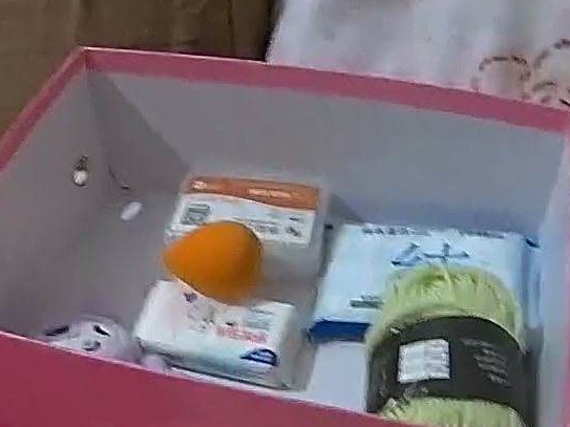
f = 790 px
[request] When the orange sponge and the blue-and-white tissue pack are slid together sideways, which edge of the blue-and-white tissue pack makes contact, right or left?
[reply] Left
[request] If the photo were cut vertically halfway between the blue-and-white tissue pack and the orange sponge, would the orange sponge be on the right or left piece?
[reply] Left
